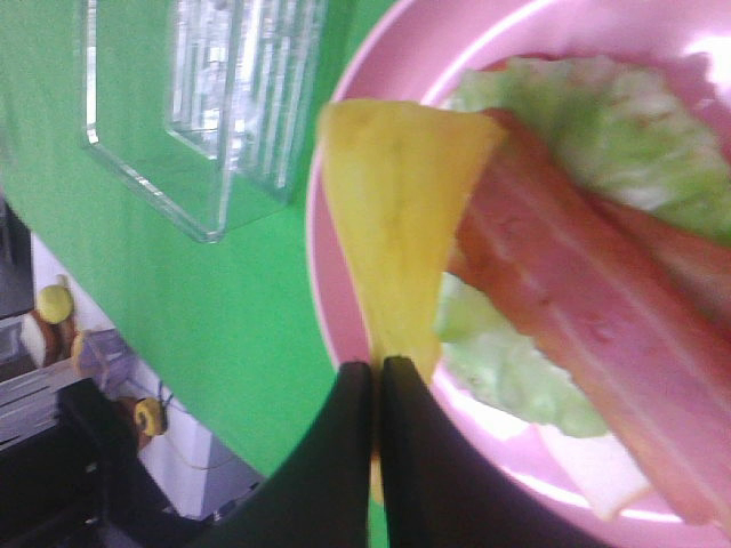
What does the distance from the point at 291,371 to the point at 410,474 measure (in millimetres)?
259

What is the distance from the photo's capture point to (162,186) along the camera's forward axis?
30.8cm

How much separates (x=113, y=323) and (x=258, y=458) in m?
0.20

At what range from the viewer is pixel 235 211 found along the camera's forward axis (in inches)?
11.84

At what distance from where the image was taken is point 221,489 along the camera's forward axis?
925mm

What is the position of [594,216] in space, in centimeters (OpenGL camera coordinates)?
(6.2, 1.0, -15.4)

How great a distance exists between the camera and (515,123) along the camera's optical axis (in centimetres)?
16.7

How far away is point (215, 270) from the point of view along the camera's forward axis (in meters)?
0.36

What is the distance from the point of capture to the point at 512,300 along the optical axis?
0.17 meters

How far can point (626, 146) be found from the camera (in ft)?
0.49

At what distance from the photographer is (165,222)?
0.39 m

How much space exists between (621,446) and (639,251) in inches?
2.68

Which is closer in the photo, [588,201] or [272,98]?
[588,201]

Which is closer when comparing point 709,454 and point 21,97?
point 709,454

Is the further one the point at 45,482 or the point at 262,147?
the point at 45,482

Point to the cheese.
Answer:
(394,228)

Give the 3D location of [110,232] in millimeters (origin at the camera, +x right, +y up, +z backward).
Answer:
(-200, 16, -451)

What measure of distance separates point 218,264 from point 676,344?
0.884ft

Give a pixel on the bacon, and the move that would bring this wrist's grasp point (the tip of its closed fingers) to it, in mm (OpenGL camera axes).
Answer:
[571,297], offset (57, 19, -38)
